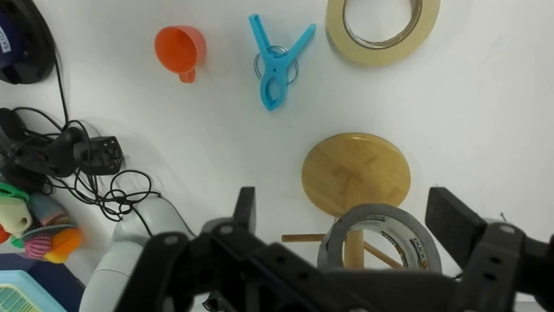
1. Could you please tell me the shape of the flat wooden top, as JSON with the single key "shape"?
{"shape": "round"}
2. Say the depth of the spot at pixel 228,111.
~47.6 centimeters
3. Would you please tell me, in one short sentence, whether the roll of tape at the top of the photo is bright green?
No, that roll of tape is beige.
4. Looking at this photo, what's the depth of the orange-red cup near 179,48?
~41.2 centimeters
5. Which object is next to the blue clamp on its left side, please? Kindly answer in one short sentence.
The orange cup is next to the blue clamp, on its left.
